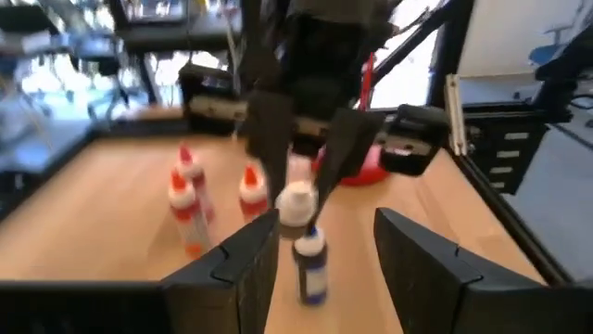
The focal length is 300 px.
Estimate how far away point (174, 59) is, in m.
0.874
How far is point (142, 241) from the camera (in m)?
0.405
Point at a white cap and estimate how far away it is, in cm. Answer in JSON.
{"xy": [297, 198], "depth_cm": 13.2}
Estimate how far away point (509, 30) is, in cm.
259.0
